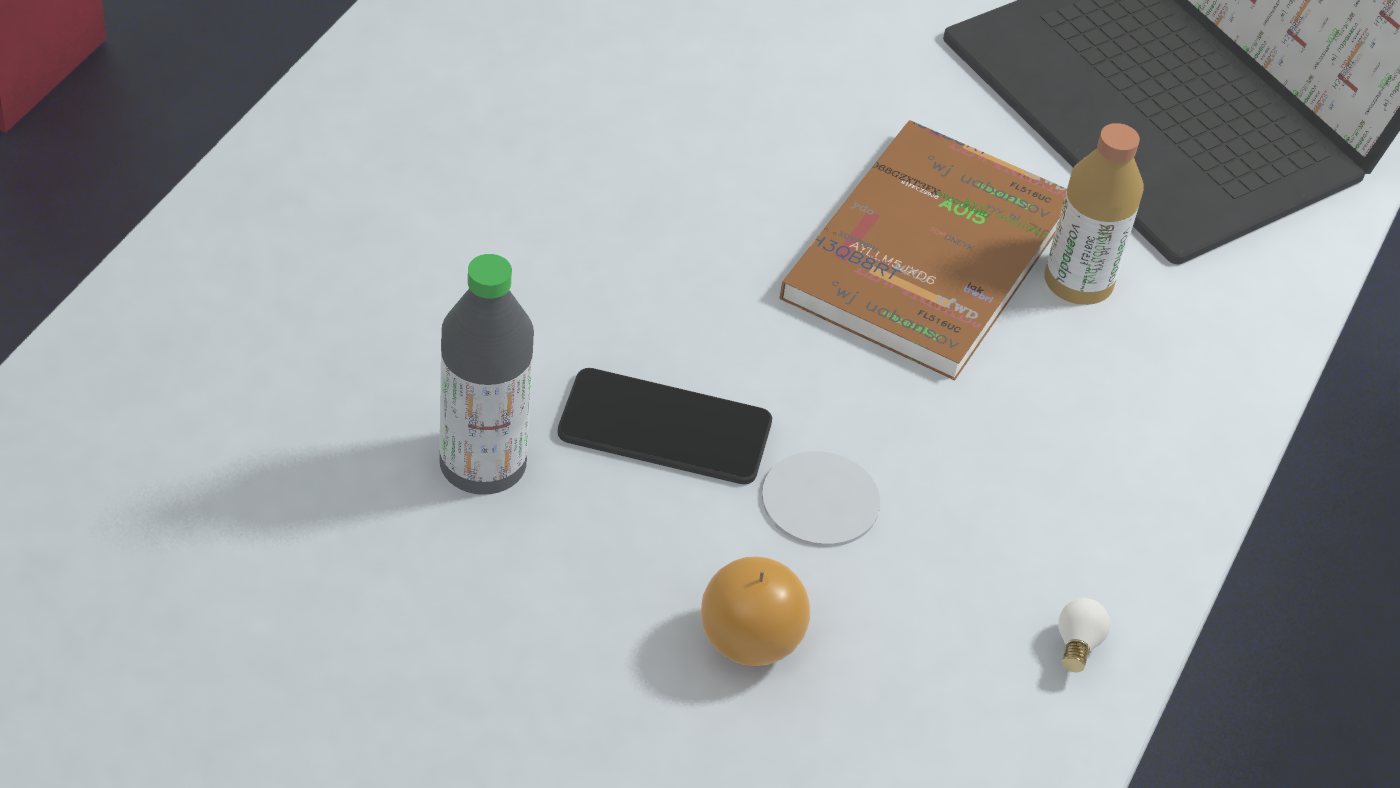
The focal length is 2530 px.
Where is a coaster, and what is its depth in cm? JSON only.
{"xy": [821, 499], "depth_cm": 187.4}
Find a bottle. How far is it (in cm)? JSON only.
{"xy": [485, 382], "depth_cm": 176.1}
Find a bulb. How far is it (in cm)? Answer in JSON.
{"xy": [1082, 631], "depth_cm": 178.1}
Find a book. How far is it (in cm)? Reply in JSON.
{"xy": [927, 249], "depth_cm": 203.4}
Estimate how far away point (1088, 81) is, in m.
2.20
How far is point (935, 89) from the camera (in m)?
2.19
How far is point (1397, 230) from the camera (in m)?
3.17
